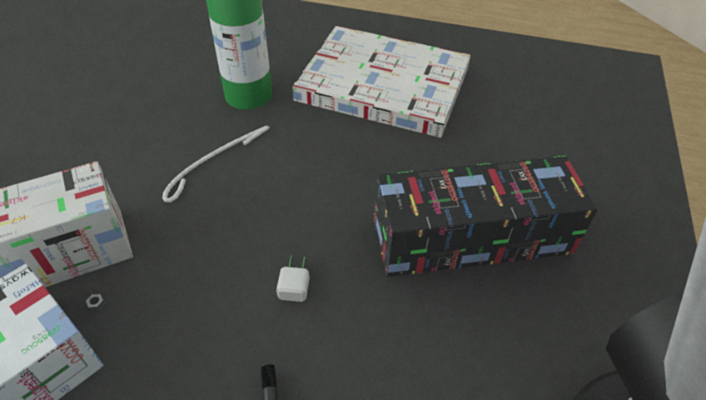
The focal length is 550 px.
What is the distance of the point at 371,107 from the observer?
0.661m

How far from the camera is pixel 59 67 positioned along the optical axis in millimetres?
736

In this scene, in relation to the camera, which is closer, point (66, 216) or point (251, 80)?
point (66, 216)

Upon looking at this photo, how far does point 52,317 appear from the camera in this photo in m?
0.423

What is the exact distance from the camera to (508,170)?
1.723 feet

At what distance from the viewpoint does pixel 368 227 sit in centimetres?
56.5

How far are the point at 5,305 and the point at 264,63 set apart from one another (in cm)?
37.2

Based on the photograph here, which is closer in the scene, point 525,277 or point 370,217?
point 525,277

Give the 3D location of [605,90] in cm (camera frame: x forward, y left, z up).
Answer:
(72.5, -33.4, 14.5)

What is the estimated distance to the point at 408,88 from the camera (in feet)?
2.234

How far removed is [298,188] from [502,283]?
23.4 centimetres

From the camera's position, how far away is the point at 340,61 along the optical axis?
717 millimetres

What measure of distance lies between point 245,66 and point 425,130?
225 mm

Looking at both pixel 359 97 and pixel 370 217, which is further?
pixel 359 97

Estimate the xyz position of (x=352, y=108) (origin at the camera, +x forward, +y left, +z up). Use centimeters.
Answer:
(67.3, 0.1, 11.2)

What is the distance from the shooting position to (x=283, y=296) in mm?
499

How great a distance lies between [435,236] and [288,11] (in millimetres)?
509
